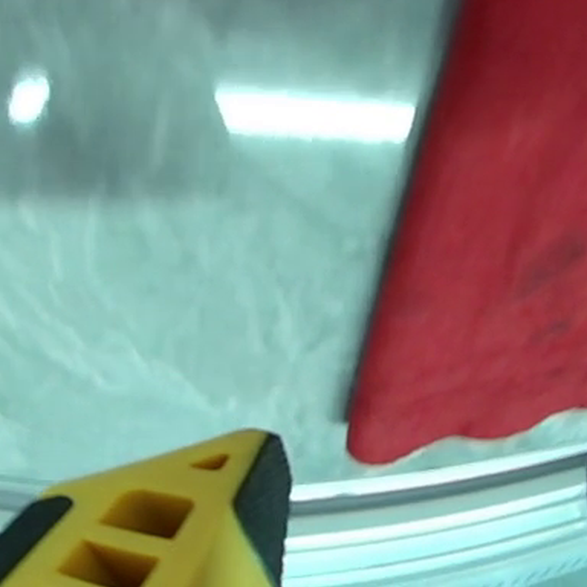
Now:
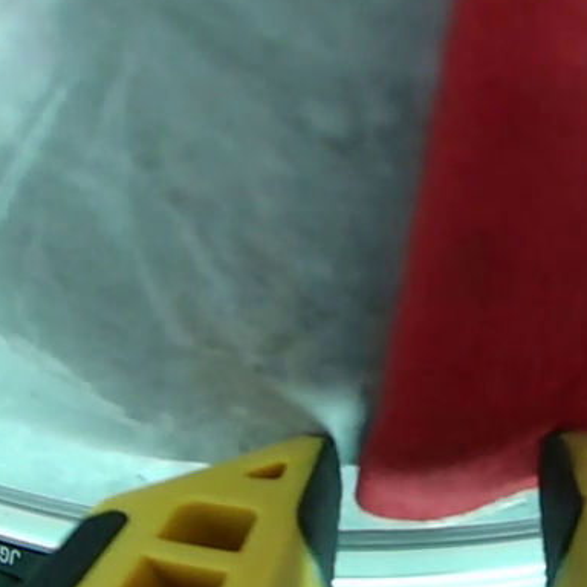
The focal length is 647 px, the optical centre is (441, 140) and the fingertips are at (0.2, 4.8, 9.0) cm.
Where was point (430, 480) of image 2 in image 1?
[390, 428]
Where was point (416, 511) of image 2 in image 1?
[382, 455]
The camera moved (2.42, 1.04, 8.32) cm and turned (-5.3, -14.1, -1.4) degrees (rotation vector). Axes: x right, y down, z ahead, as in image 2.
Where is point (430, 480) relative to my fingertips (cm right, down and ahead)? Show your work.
In image 1: (390, 428)
Lens distortion: small
Without the rotation = (390, 428) rotated by (5.3, 14.1, 1.4) degrees = (543, 362)
Disparity in y = 362 − 480 = -118 px
Pixels from centre = 362 − 140 = 222 px
Depth = (focal length × move down − pixels from centre × move ahead) ÷ disparity = (647 × 1.04 − 222 × 8.32) ÷ (-118) = (672.88 − 1847.04) ÷ (-118) = -1174.16 ÷ (-118) = 10.0 cm
Right of the camera ≈ -0.2 cm
Down from the camera ≈ 5.9 cm
Offset = (right, down, depth) − fingertips = (-0.2, 5.9, 10.0) − (0.2, 4.8, 9.0) = (-0.4, 1.1, 1.0) cm
If I closed now, would that point be between the fingertips? maybe
